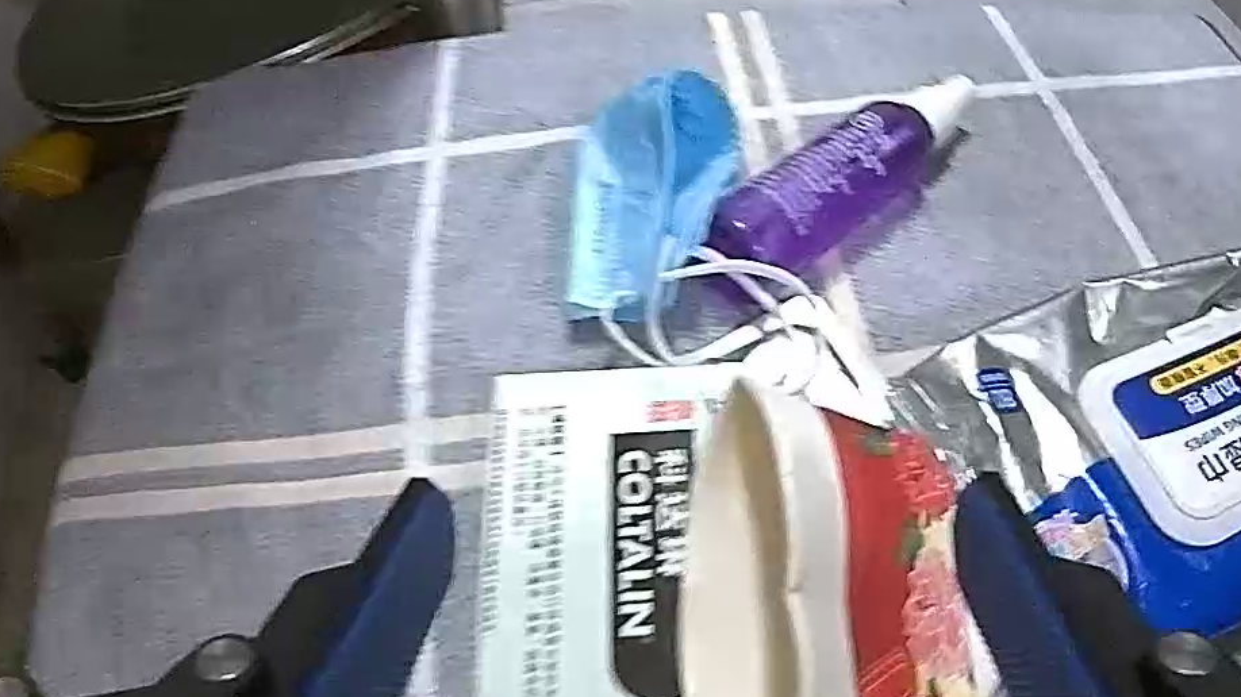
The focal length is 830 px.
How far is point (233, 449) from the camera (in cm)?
21.3
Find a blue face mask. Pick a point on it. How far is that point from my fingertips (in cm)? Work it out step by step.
Where the fingertips would meet: at (694, 499), depth: about 13.1 cm
Blue face mask: at (646, 195), depth: about 24.2 cm
Ahead = object depth - fingertip depth = 24.2 - 13.1 = 11.1 cm
Right of the fingertips: about -1.4 cm
Down from the fingertips: about -6.0 cm
Total distance = sqrt(ahead^2 + right^2 + down^2) = sqrt(11.1^2 + (-1.4)^2 + (-6.0)^2) = 12.7 cm
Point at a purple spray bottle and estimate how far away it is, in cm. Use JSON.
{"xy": [822, 188], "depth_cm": 24.7}
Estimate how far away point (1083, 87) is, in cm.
32.9
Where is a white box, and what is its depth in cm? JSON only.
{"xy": [572, 613], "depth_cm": 16.9}
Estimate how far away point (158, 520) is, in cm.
19.6
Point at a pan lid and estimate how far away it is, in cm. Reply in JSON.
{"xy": [207, 19], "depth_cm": 36.8}
